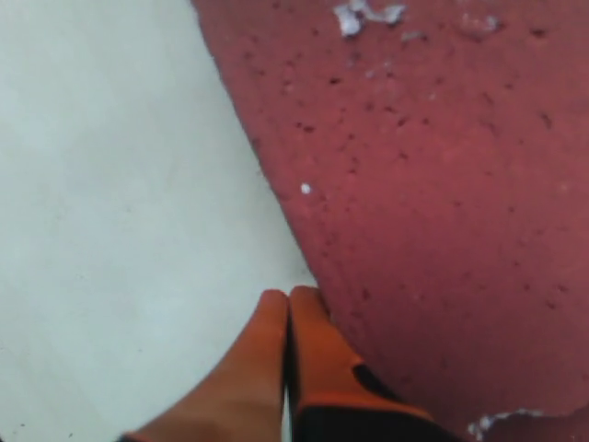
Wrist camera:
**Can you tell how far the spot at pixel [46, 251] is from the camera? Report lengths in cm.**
15.7

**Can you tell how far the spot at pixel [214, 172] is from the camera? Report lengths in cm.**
14.5

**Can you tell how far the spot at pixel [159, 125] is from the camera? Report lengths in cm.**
14.3

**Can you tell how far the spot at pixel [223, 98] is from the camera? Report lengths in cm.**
14.0

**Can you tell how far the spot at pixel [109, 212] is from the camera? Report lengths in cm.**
15.2

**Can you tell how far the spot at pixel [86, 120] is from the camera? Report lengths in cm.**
14.5

